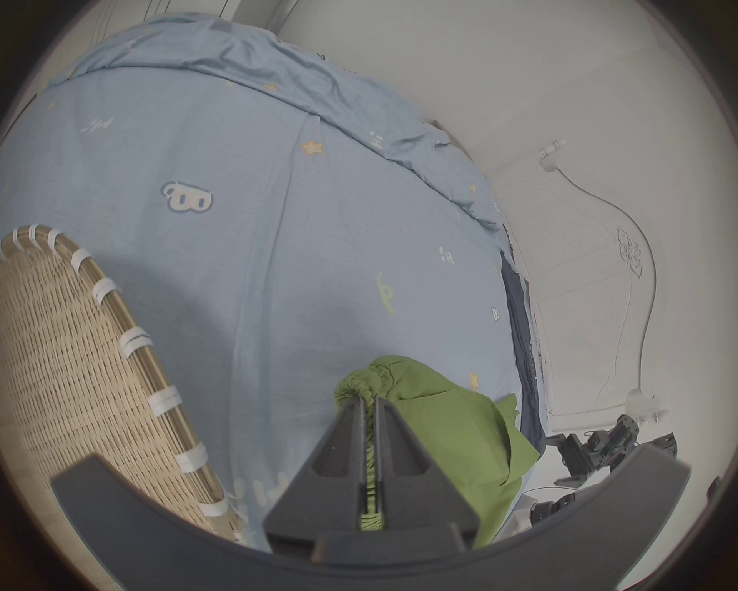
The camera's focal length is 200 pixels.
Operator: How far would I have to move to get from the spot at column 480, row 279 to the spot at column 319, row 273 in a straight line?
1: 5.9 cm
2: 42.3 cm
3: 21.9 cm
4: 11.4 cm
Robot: 2
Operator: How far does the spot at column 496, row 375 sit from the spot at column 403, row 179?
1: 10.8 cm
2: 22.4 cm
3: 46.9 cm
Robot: 3
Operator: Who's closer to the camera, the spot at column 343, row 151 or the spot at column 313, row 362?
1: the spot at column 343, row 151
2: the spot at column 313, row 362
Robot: 2
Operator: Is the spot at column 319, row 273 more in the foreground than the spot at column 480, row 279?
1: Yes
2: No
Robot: 1
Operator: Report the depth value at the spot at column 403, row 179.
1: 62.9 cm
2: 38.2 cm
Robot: 2
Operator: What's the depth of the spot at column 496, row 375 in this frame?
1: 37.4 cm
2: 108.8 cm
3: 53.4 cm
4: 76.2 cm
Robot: 1
